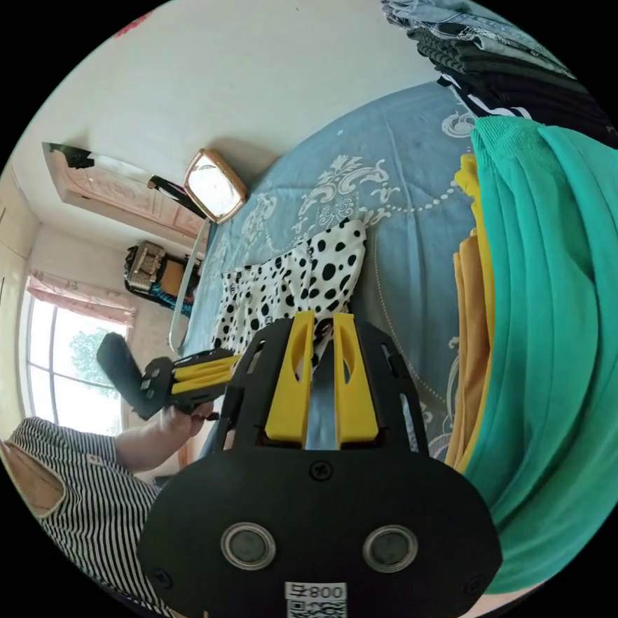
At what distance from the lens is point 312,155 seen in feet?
1.96

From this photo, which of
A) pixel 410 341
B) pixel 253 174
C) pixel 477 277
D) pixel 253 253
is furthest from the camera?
pixel 253 174

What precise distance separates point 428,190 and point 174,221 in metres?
2.36

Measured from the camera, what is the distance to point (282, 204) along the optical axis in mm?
638

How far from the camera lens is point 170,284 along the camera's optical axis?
2376 millimetres

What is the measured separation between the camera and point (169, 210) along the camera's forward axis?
1531mm

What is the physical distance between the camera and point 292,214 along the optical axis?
1.858ft

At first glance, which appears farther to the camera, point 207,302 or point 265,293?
point 207,302

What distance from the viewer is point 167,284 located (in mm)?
2325

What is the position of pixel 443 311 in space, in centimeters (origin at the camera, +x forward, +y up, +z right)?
(21.8, -0.1, 17.5)

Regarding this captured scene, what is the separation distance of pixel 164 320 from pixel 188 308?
2.409 feet

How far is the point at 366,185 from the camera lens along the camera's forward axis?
38.2 centimetres

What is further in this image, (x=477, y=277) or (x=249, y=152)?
(x=249, y=152)

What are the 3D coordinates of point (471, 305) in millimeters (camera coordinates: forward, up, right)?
(169, 6, 178)

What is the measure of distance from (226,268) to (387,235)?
0.77 m

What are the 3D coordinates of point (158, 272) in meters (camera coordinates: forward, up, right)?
(2.147, 0.492, -1.995)

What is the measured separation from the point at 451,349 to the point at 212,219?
1.45m

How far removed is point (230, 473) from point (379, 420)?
0.170 feet

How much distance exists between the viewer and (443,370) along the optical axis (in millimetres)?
201

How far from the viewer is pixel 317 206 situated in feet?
1.60

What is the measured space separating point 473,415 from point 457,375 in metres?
0.06

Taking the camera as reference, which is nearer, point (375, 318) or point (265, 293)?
point (375, 318)

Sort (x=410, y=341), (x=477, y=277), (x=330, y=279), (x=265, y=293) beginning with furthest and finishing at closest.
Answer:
(x=265, y=293) > (x=330, y=279) > (x=410, y=341) > (x=477, y=277)
